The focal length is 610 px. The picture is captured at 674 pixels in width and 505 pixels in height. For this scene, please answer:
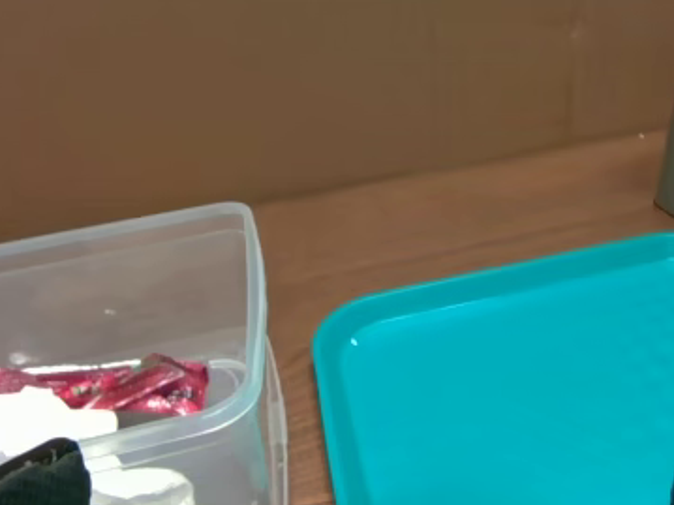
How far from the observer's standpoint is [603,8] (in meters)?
0.57

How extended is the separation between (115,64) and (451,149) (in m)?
0.32

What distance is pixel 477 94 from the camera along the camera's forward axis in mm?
592

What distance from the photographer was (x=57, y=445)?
0.301ft

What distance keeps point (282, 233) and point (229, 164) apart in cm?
10.0

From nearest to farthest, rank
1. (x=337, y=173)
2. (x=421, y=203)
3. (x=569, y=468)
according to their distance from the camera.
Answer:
(x=569, y=468) < (x=421, y=203) < (x=337, y=173)

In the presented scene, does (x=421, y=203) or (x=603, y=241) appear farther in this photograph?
(x=421, y=203)

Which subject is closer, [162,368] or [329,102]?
[162,368]

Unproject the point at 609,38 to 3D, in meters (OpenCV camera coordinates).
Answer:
(0.268, -0.211, 0.581)

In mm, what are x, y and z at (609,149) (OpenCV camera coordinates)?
(279, -106, 605)

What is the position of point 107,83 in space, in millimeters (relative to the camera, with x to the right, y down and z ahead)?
(-199, -148, 548)

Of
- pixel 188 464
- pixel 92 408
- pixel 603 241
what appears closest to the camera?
pixel 188 464

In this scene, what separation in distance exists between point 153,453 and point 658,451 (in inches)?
9.16

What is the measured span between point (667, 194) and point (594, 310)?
17.5 centimetres

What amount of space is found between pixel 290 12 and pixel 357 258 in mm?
226

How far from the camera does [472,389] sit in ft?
1.12

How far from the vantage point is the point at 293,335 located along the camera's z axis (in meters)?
0.41

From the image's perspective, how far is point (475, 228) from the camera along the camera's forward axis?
19.91 inches

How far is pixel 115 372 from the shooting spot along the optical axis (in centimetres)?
33.8

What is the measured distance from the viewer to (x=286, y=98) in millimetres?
572

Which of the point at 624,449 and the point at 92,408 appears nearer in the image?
the point at 624,449

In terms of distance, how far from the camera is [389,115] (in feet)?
1.94
